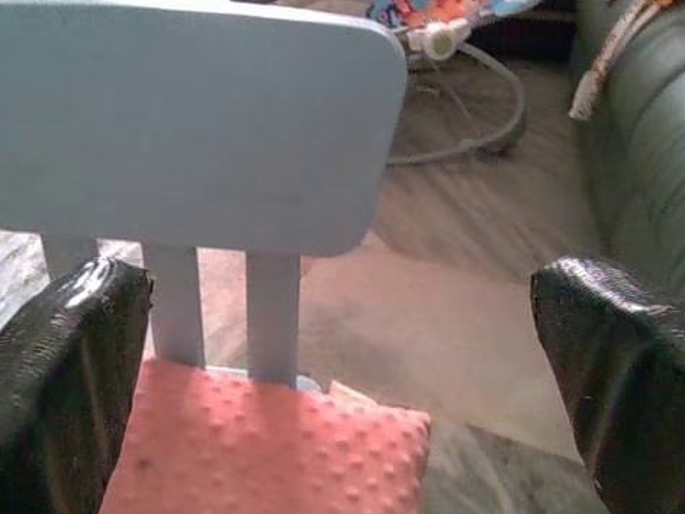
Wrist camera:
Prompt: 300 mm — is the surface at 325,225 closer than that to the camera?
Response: no

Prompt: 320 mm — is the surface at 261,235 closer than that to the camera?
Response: no

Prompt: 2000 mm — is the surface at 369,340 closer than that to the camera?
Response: yes

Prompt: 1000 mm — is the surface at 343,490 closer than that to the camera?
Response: yes

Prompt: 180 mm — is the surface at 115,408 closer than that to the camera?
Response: yes

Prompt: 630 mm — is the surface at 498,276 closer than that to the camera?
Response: no

